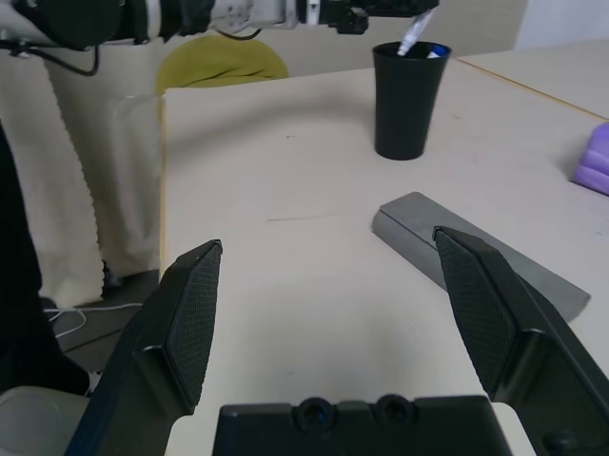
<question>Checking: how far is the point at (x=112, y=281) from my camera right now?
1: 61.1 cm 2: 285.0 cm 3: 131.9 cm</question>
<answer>3</answer>
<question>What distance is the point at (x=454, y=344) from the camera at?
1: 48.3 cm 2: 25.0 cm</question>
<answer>2</answer>
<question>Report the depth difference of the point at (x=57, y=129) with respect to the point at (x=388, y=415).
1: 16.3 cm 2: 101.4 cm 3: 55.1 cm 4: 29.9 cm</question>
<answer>2</answer>
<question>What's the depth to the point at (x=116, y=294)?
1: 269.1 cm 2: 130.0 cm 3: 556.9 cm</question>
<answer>2</answer>
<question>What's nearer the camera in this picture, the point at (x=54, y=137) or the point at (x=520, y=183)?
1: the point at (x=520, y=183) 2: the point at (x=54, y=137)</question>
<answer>1</answer>
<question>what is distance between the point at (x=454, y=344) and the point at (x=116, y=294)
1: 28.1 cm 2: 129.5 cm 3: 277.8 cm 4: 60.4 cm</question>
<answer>2</answer>
